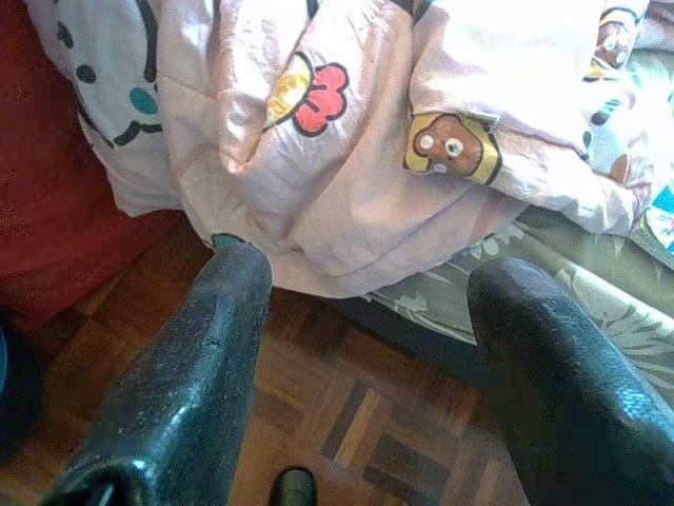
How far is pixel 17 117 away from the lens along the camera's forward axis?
0.405m

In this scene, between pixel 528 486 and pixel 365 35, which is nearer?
pixel 528 486

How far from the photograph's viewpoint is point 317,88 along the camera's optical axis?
302 mm

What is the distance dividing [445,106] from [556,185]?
91 millimetres

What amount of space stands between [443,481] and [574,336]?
0.686 metres

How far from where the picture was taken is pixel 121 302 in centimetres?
65.2

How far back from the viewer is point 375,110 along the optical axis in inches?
12.03

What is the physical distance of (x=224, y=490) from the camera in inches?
2.74

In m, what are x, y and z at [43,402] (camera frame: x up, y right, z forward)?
(-0.213, -0.417, 0.602)

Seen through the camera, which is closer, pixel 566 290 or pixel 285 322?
pixel 566 290

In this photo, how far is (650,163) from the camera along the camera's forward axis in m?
0.307

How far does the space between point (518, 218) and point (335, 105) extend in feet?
0.543

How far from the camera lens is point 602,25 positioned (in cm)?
35.1

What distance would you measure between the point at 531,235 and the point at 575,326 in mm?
288

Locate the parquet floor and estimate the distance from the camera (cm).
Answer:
[358,422], 65.3 cm

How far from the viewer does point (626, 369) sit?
6.2cm

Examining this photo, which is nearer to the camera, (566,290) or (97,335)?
(566,290)

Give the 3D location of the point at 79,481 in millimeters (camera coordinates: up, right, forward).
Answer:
(-28, -32, 52)
